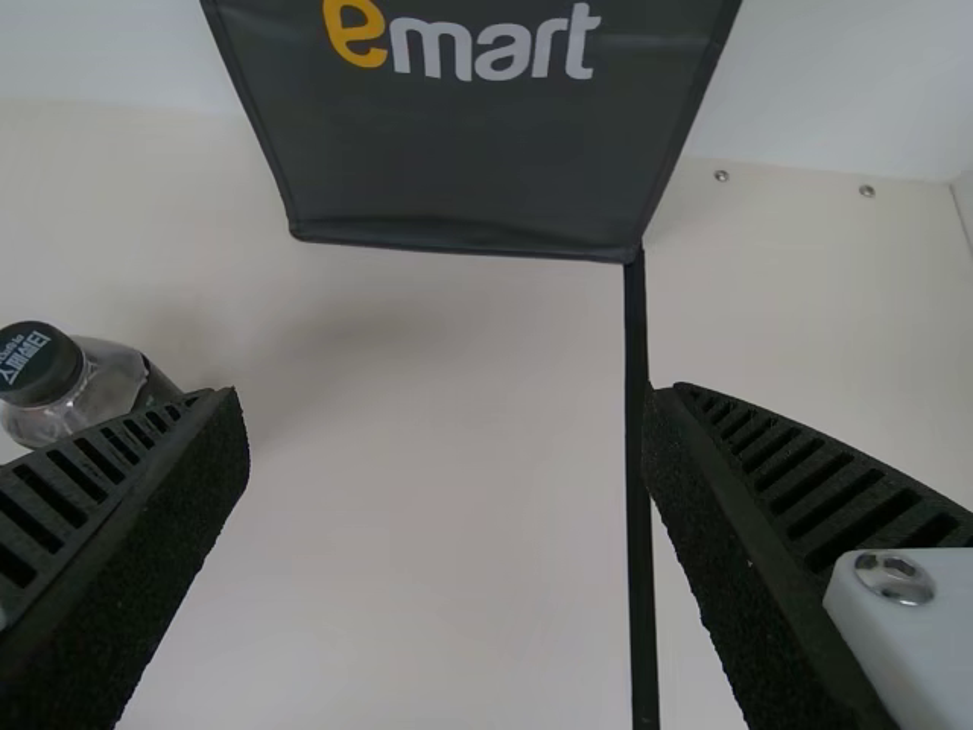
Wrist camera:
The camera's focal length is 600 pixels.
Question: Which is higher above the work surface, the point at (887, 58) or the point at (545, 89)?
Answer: The point at (545, 89)

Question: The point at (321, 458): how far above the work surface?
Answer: 0.00m

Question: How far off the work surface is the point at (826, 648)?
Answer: 0.36m

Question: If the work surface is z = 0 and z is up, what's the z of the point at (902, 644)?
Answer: 0.36m

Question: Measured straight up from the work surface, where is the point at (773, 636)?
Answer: 0.35m

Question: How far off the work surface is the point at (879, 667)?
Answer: 0.36m

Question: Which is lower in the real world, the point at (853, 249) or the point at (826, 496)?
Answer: The point at (853, 249)

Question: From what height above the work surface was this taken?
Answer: 0.42m

